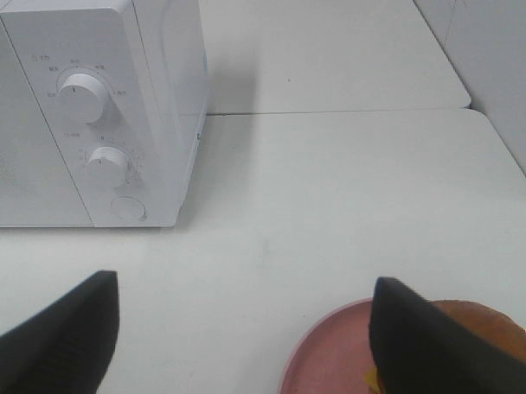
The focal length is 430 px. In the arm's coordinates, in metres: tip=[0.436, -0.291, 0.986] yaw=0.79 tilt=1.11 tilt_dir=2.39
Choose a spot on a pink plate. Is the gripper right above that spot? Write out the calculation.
Pink plate: pixel (327, 372)
Spot straight below the gripper: below the image
Offset right in the image ≈ 0.054 m
Offset up in the image ≈ 0.070 m
Image right, in the arm's axes = (cos(yaw), sin(yaw)) = (cos(0.79), sin(0.79)) = (0.704, 0.710)
Image up, in the arm's axes = (-sin(yaw), cos(yaw)) = (-0.710, 0.704)
Move = offset right × image right + offset up × image up = 0.054 × (0.704, 0.710) + 0.070 × (-0.710, 0.704) = (-0.012, 0.088) m
Goal = tip + move = (0.436, -0.291) + (-0.012, 0.088) = (0.424, -0.203) m
Distance to move = √((-0.012)² + 0.088²) = 0.089 m
Lined up (within 0.02 m)? 0.089 ≥ 0.02, so no
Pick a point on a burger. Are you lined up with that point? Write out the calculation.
Burger: pixel (491, 325)
Spot straight below the gripper: below the image
Offset right in the image ≈ 0.147 m
Offset up in the image ≈ 0.064 m
Image right, in the arm's axes = (cos(yaw), sin(yaw)) = (cos(0.79), sin(0.79)) = (0.704, 0.710)
Image up, in the arm's axes = (-sin(yaw), cos(yaw)) = (-0.710, 0.704)
Move = offset right × image right + offset up × image up = 0.147 × (0.704, 0.710) + 0.064 × (-0.710, 0.704) = (0.058, 0.149) m
Goal = tip + move = (0.436, -0.291) + (0.058, 0.149) = (0.494, -0.142) m
Distance to move = √(0.058² + 0.149²) = 0.160 m
Lined up (within 0.02 m)? 0.160 ≥ 0.02, so no
